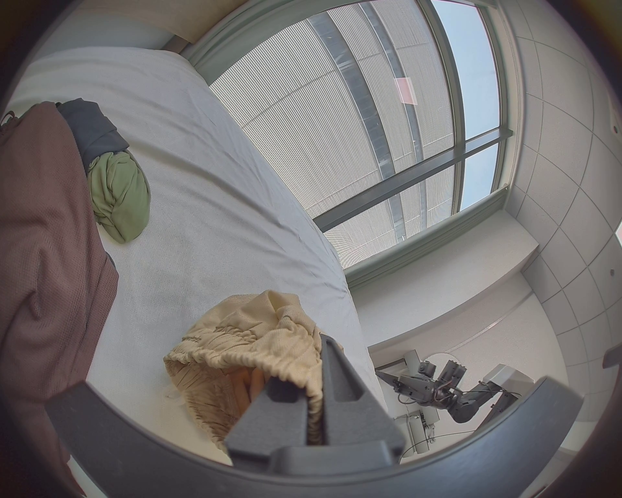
Measured from the camera, point column 407, row 369 is one hundred seventy-five centimetres away.
Measured from the camera, point column 419, row 276 is one hundred eighty-eight centimetres away.
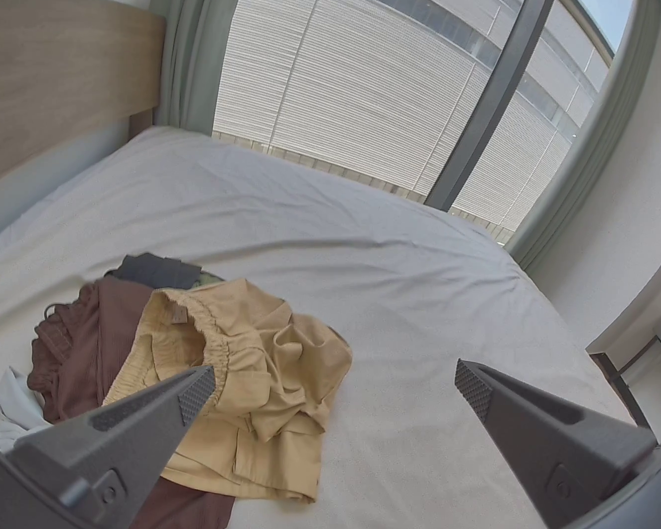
Measured from the camera, point column 241, row 83 is ninety-nine centimetres away.
Measured from the camera, point column 467, row 236 is one hundred twenty-five centimetres away.
